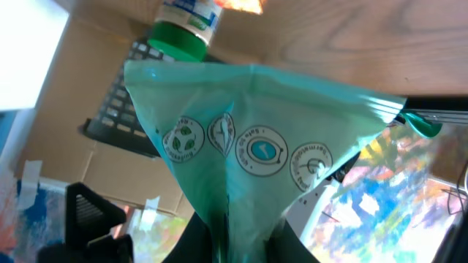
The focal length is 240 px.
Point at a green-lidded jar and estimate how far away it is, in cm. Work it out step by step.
Pixel: (186, 21)
Endpoints: (156, 17), (212, 36)
Size in the image = sqrt((212 - 156)**2 + (36 - 17)**2) = 59 px
True size ~ 6.3 cm
Distance = focal length * true size / size in the image = 240 * 6.3 / 59 = 25.6 cm
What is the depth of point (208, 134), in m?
0.075
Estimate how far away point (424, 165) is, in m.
1.395
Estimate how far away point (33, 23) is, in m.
0.682
